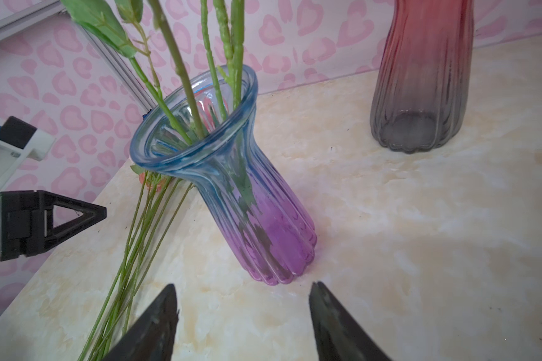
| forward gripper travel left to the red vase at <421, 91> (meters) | 0.193 |
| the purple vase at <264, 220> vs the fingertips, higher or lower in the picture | higher |
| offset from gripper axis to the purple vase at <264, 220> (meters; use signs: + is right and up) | 0.021, -0.030 |
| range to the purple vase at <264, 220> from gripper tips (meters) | 0.095 |
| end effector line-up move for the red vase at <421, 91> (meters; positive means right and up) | 0.210, 0.061 |
